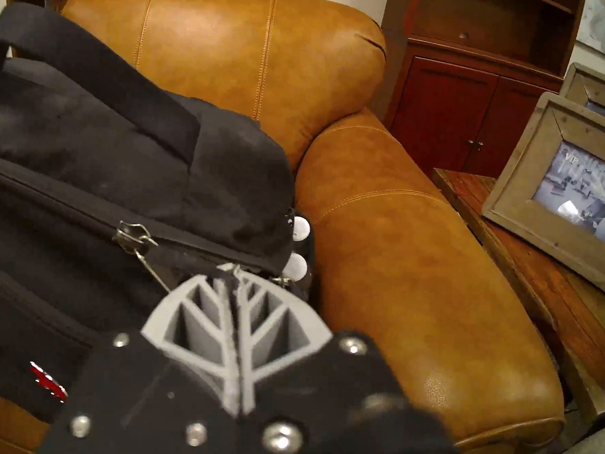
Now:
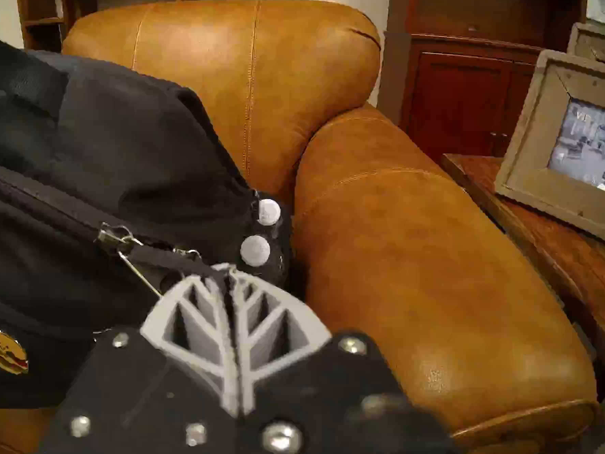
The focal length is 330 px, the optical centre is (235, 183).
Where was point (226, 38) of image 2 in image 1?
[241, 32]
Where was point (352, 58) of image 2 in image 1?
[361, 66]
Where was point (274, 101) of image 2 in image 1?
[283, 102]
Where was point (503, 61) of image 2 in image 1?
[490, 75]
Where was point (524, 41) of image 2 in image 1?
[513, 56]
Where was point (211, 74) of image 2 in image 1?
[223, 67]
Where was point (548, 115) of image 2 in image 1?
[540, 152]
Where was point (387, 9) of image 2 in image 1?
[384, 5]
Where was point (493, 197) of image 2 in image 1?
[479, 219]
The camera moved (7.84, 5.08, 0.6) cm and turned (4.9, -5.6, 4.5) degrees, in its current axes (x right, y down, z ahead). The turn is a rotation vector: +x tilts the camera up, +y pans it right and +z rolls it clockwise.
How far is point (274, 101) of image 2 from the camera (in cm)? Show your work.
Match in image 1: (283, 102)
Lens distortion: small
Corrected for the turn = (283, 102) rotated by (-4.9, 5.6, -4.5) degrees = (310, 125)
Disparity in x = 310 - 274 = 36 px
Pixels from centre = 310 - 235 = 75 px
Depth = (focal length × move right - pixels from centre × move ahead) / disparity = (330 × 7.84 - 75 × 0.6) / 36 = (2587.2 - 45) / 36 = 2542.2 / 36 = 70.6 cm
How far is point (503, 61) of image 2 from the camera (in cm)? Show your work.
Match in image 1: (490, 75)
Lens distortion: too large to triangulate
Estimated depth ≈ 118.4 cm
